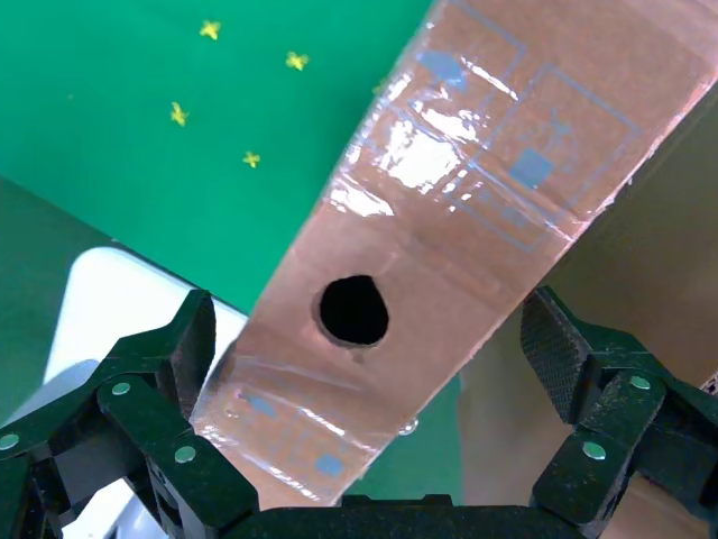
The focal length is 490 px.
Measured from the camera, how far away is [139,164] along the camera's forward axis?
1.213ft

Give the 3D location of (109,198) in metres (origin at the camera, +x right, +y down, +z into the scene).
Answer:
(-0.202, -0.058, 0.387)

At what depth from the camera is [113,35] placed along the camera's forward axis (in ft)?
1.08

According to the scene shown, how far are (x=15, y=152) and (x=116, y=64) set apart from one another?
0.412 feet

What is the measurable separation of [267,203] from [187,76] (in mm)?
103

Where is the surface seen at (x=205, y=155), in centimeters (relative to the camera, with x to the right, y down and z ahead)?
(-11.3, -8.4, 35.8)

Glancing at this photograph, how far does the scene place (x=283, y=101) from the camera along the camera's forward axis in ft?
1.09

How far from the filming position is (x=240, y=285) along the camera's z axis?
0.40 m

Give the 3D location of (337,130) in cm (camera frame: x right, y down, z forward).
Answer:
(-1.5, -9.4, 33.4)

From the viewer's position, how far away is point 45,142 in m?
0.37

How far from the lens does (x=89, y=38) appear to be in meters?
0.33

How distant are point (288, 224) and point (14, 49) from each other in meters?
0.24

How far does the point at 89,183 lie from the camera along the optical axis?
384 millimetres

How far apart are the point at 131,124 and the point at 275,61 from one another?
0.403 feet

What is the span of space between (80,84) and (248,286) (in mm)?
195

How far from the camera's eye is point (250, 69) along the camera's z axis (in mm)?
325

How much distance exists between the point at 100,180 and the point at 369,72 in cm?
23.0

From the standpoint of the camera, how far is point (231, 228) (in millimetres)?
382
